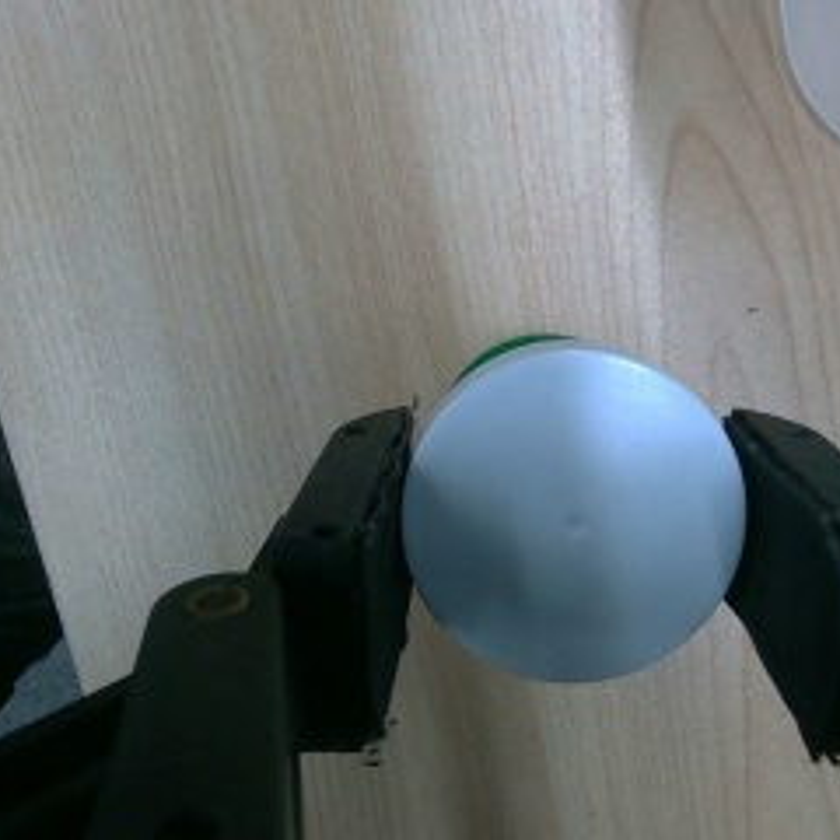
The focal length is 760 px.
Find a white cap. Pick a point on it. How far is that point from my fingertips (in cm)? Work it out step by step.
Where the fingertips would meet: at (562, 463), depth ≈ 11.2 cm
White cap: at (568, 526), depth ≈ 8.4 cm
Ahead = object depth − fingertip depth = 8.4 − 11.2 = -2.8 cm
Right of the fingertips ≈ -0.2 cm
Down from the fingertips ≈ 0.5 cm
Straight-line distance = √(ahead² + right² + down²) = √((-2.8)² + (-0.2)² + 0.5²) = 2.9 cm
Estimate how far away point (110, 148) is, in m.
0.13
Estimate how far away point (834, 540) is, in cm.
7.3
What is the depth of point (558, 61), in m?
0.13
